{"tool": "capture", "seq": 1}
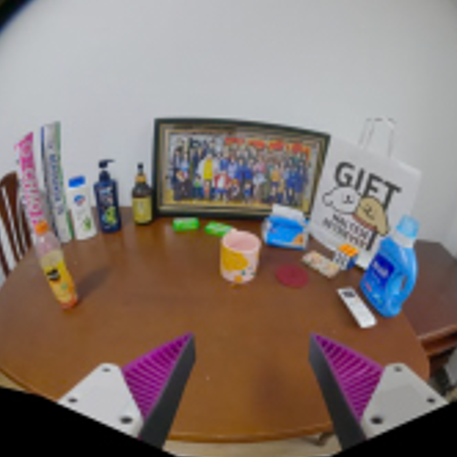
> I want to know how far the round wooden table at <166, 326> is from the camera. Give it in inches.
17.8 in.
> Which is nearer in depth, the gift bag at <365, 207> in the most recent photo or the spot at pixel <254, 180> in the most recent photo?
The gift bag at <365, 207> in the most recent photo is the nearer one.
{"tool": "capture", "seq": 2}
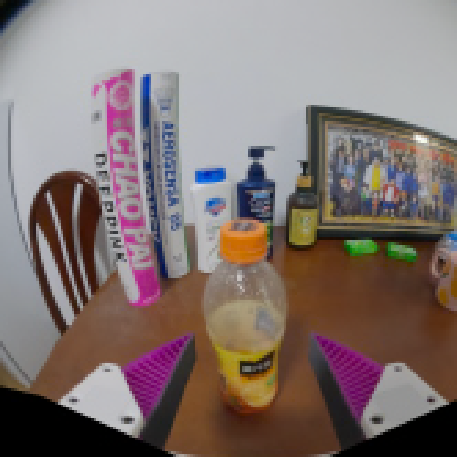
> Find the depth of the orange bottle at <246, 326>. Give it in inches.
Roughly 6.0 in.
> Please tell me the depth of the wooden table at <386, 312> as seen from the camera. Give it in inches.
About 13.1 in.
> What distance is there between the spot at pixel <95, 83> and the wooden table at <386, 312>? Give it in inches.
roughly 23.5 in
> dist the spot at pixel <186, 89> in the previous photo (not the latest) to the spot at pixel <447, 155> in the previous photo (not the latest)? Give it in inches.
Around 52.2 in, point to point.
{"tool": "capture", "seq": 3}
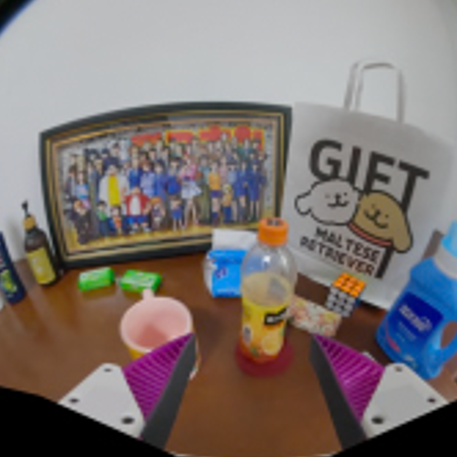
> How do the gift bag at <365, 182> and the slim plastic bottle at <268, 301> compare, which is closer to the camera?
The slim plastic bottle.
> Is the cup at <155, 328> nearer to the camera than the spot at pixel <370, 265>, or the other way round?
That would be the cup at <155, 328>.
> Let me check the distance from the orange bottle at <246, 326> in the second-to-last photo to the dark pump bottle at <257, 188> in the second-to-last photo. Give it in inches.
roughly 13.4 in
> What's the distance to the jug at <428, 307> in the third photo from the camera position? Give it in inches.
Its depth is about 8.9 in.
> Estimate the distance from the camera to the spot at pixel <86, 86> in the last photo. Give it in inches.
Somewhere near 17.0 in.
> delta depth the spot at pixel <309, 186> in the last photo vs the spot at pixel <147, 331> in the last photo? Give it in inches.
5.1 in.
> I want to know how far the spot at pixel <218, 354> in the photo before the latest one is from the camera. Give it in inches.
Roughly 7.0 in from the viewpoint.
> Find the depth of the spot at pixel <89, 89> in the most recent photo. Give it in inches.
Estimated at 17.2 in.
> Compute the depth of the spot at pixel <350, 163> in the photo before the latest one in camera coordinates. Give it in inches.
22.2 in, roughly.
